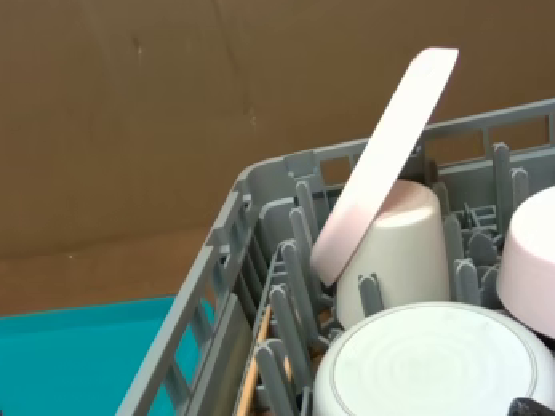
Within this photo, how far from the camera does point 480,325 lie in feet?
0.724

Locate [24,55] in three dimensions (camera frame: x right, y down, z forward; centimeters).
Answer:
(-29.6, -17.9, 60.0)

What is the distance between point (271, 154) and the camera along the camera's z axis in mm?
619

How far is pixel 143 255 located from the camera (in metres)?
0.621

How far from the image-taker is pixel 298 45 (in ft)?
1.842

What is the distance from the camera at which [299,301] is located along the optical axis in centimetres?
37.8

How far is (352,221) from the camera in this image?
0.974ft

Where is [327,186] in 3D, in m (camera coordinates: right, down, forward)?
(0.045, -0.019, 0.484)

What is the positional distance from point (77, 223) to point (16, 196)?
92 mm

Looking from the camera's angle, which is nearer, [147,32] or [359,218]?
[359,218]

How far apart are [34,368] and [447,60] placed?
0.420m

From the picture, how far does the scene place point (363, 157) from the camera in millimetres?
300

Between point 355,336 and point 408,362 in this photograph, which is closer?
point 408,362

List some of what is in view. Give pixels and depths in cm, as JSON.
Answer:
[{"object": "cream cup", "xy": [399, 253], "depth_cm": 29.6}]

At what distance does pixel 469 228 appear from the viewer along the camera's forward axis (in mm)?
453

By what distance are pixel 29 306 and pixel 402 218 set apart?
469 mm

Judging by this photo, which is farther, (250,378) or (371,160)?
(250,378)

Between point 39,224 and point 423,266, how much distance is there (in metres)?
0.583
